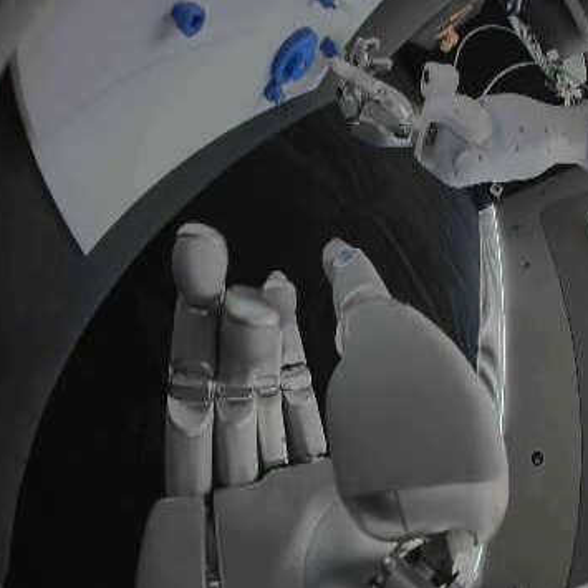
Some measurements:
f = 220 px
So how far away from us is pixel [176, 179] in this picture, in inches?
10.4 in

So how far away from us is pixel [472, 325] in this picture, in inches?
58.2 in

So how far away from us is pixel [514, 318] in this picture, in inches?
48.0 in

